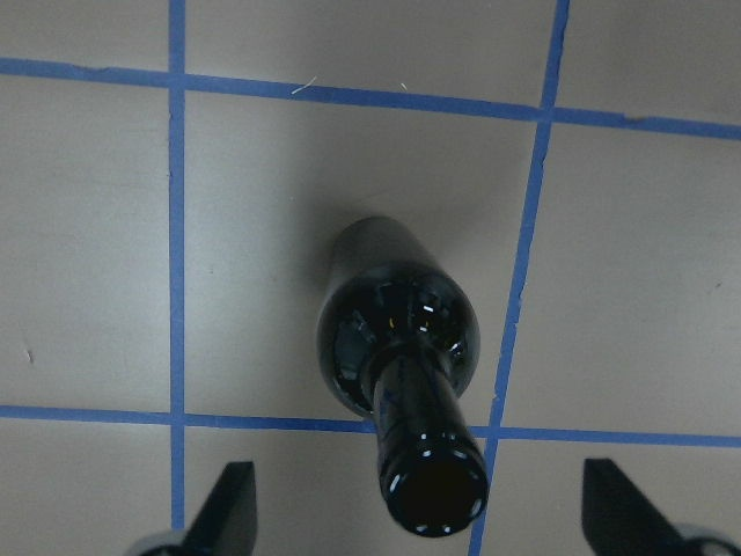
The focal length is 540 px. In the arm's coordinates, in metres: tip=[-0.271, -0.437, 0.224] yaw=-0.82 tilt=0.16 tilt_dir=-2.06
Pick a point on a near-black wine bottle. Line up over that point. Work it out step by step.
Near-black wine bottle: pixel (397, 338)
Where the gripper would land: (415, 472)
Gap right in the image ≈ 0.001 m
Gap up in the image ≈ 0.023 m
Image right, in the arm's axes = (cos(yaw), sin(yaw)) = (cos(-0.82), sin(-0.82)) = (0.682, -0.731)
Image up, in the arm's axes = (-sin(yaw), cos(yaw)) = (0.731, 0.682)
Move = gap right × image right + gap up × image up = 0.001 × (0.682, -0.731) + 0.023 × (0.731, 0.682) = (0.017, 0.015) m
Target = tip + move = (-0.271, -0.437) + (0.017, 0.015) = (-0.254, -0.422) m
Distance to move = √(0.017² + 0.015²) = 0.023 m
Lined up before the move (within 0.02 m)? 0.023 ≥ 0.02, so no
